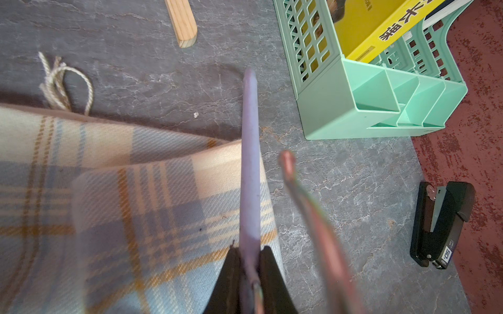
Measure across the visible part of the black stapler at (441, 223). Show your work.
Real span: about 14.1 cm
Edge pixels: (435, 267), (448, 181)
Span in pixels = sqrt((448 - 435)^2 + (267 - 181)^2) = 87 px
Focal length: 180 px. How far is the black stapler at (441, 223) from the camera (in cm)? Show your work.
Depth = focal length * real span / span in pixels = 180 * 14.1 / 87 = 29.2 cm
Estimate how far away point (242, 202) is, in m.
0.095
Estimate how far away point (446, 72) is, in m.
0.357
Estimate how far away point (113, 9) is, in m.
0.217
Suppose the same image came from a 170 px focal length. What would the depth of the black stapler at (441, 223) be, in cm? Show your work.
Depth = focal length * real span / span in pixels = 170 * 14.1 / 87 = 27.6 cm
